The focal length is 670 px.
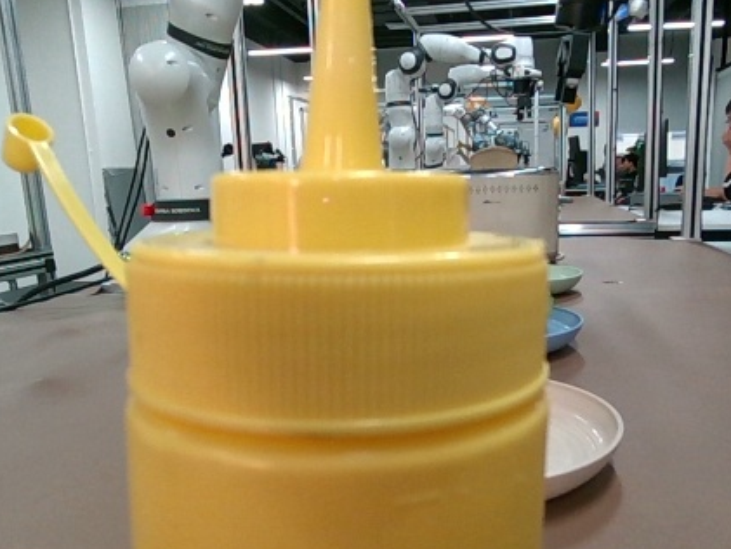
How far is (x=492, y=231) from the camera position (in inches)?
49.68

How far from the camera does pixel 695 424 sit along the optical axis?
0.441 metres

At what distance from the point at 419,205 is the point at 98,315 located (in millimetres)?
954

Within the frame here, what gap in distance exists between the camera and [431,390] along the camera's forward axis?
7.8cm

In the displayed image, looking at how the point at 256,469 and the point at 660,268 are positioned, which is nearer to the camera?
the point at 256,469

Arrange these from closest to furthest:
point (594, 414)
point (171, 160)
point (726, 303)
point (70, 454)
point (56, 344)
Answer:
point (594, 414) → point (70, 454) → point (56, 344) → point (726, 303) → point (171, 160)

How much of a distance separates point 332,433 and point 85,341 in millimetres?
789

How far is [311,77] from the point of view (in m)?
0.097

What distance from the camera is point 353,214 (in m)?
0.080

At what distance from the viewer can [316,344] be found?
0.075 meters

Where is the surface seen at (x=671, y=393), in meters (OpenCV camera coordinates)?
(0.240, 0.093, 0.506)

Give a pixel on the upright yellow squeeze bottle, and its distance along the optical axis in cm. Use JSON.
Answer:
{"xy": [339, 426], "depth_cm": 7.6}

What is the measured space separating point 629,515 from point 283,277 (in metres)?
0.314

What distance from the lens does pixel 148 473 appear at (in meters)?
0.085

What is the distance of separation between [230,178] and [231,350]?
23 mm

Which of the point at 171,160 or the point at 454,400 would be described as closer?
the point at 454,400

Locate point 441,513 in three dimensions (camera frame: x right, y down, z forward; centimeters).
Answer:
(0.9, 2.9, 7.9)

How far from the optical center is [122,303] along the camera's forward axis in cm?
105.0
